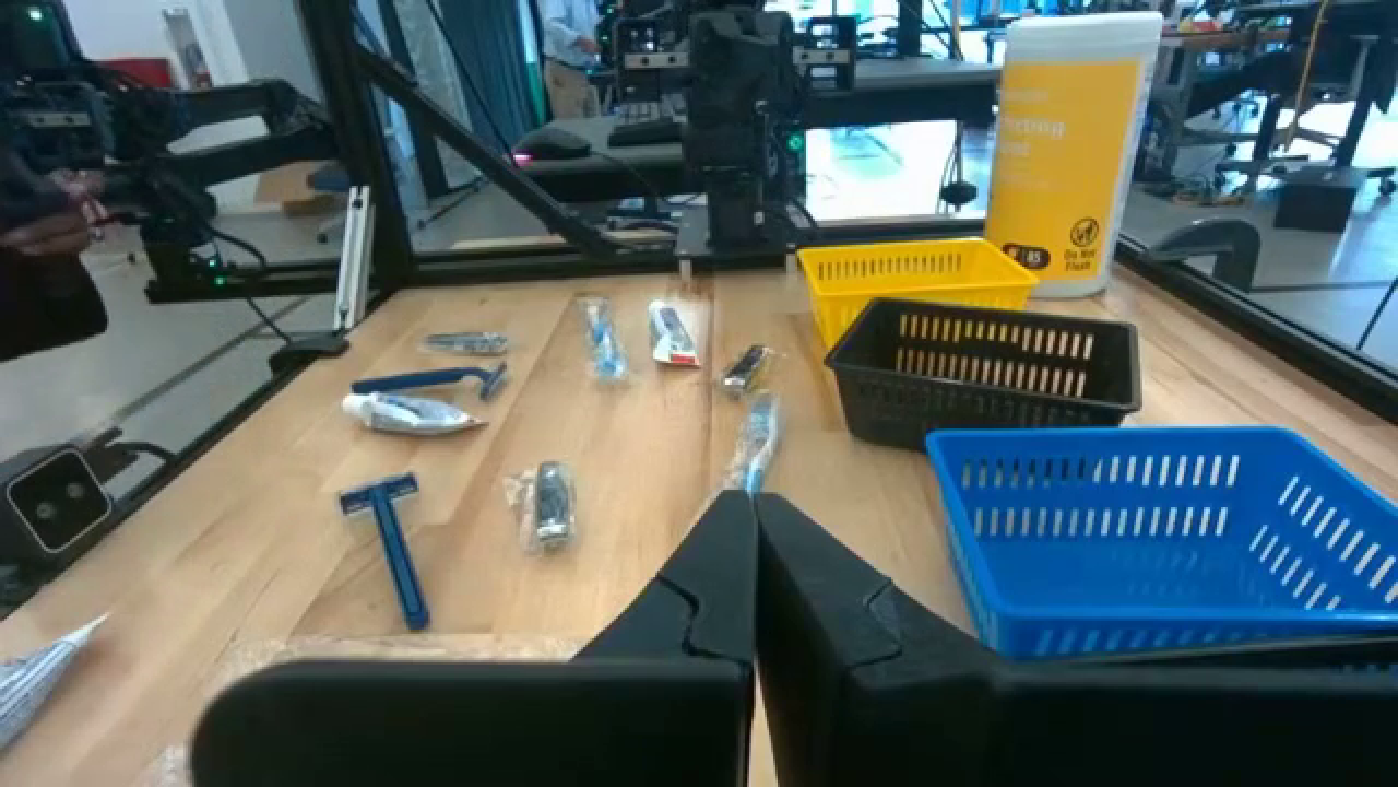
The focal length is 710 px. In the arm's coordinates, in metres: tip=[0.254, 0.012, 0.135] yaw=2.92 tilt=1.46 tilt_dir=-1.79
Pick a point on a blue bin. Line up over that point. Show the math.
Blue bin: at (1147, 538)
Going straight down, the gripper lands: below the image
Offset right in the image ≈ 0.186 m
Offset up in the image ≈ 0.165 m
Image right, in the arm's axes = (cos(yaw), sin(yaw)) = (cos(2.92), sin(2.92)) = (-0.976, 0.220)
Image up, in the arm's axes = (-sin(yaw), cos(yaw)) = (-0.220, -0.976)
Move = offset right × image right + offset up × image up = 0.186 × (-0.976, 0.220) + 0.165 × (-0.220, -0.976) = (-0.218, -0.120) m
Goal = tip + move = (0.254, 0.012) + (-0.218, -0.120) = (0.036, -0.108) m
Length of the move = √((-0.218)² + (-0.120)²) = 0.249 m
Lined up to begin with (within 0.02 m)? 0.249 ≥ 0.02, so no
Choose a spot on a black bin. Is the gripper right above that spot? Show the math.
Black bin: at (988, 350)
Going straight down, the gripper lands: below the image
Offset right in the image ≈ 0.177 m
Offset up in the image ≈ 0.340 m
Image right, in the arm's axes = (cos(yaw), sin(yaw)) = (cos(2.92), sin(2.92)) = (-0.976, 0.220)
Image up, in the arm's axes = (-sin(yaw), cos(yaw)) = (-0.220, -0.976)
Move = offset right × image right + offset up × image up = 0.177 × (-0.976, 0.220) + 0.340 × (-0.220, -0.976) = (-0.248, -0.293) m
Goal = tip + move = (0.254, 0.012) + (-0.248, -0.293) = (0.006, -0.281) m
Length of the move = √((-0.248)² + (-0.293)²) = 0.384 m
Lined up (within 0.02 m)? 0.384 ≥ 0.02, so no
